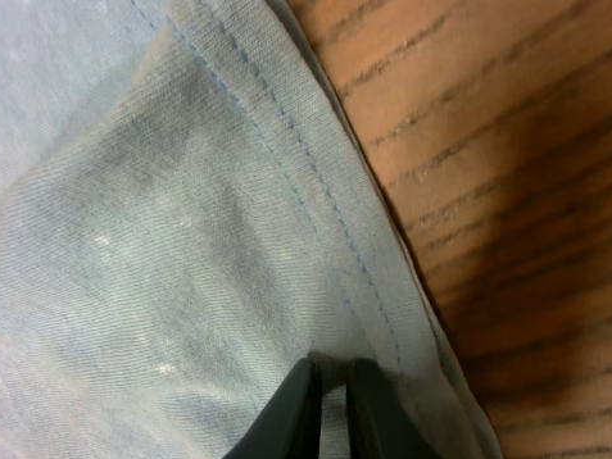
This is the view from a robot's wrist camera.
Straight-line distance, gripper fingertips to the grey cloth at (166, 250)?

Approximately 50 mm

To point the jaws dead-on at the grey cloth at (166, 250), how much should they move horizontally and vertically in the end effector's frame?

40 mm left and 24 mm up

